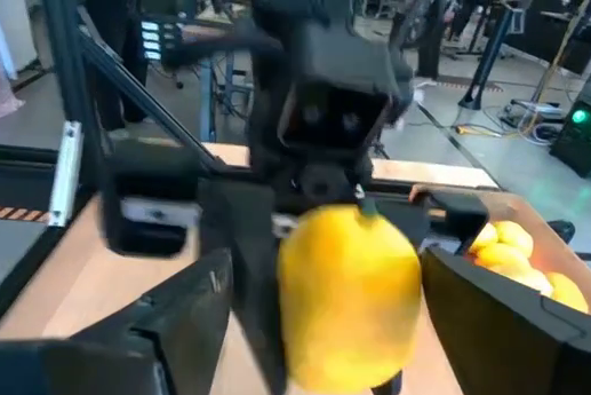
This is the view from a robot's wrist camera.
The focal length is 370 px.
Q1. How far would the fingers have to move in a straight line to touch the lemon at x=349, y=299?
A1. about 0.014 meters

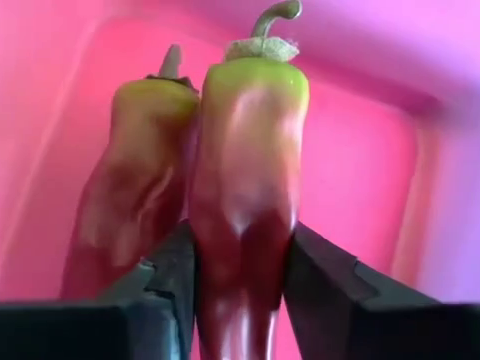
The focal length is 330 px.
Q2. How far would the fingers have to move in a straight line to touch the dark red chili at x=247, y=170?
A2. about 0.033 meters

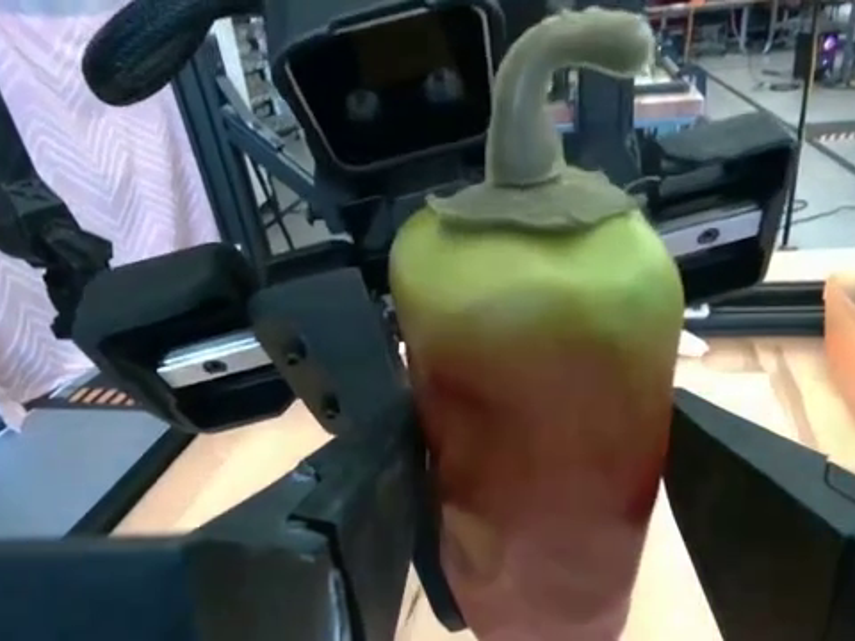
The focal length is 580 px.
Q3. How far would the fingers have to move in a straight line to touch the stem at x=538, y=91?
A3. about 0.059 meters

